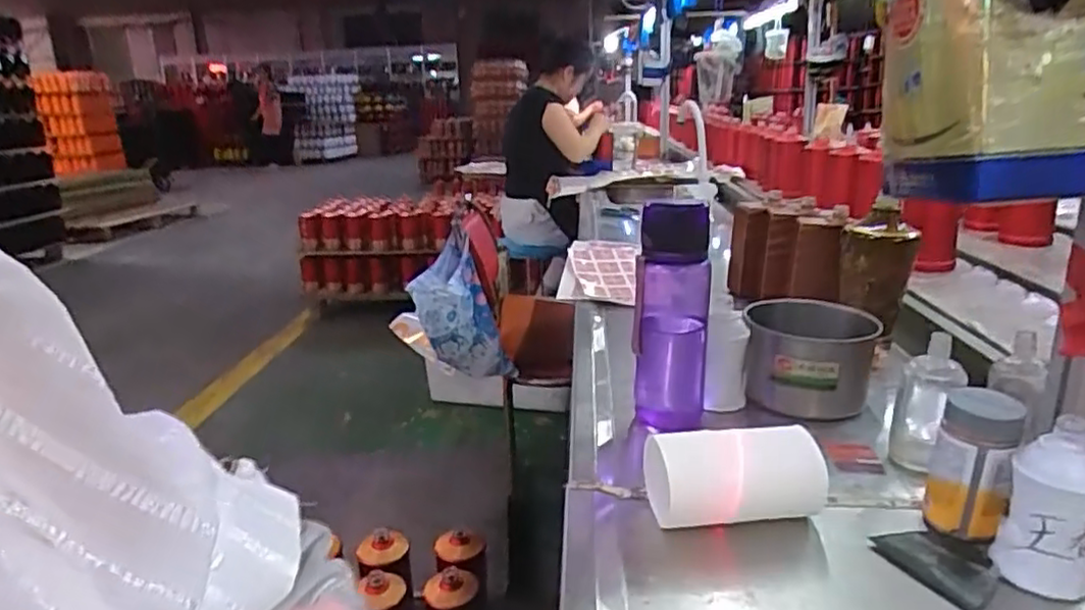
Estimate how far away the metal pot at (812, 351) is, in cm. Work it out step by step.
Edges: (746, 359), (873, 359)
Real size ≈ 14.0 cm
Apparent size = 873 - 746 = 127 px
Focal length ≈ 700 px
Depth = focal length * real size / apparent size = 700 * 14.0 / 127 = 77.2 cm
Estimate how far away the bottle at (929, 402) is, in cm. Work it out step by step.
Edges: (950, 335), (891, 461)
Real size ≈ 12.4 cm
Apparent size = sqrt((950 - 891)^2 + (461 - 335)^2) = 139 px
Depth = focal length * real size / apparent size = 700 * 12.4 / 139 = 62.4 cm
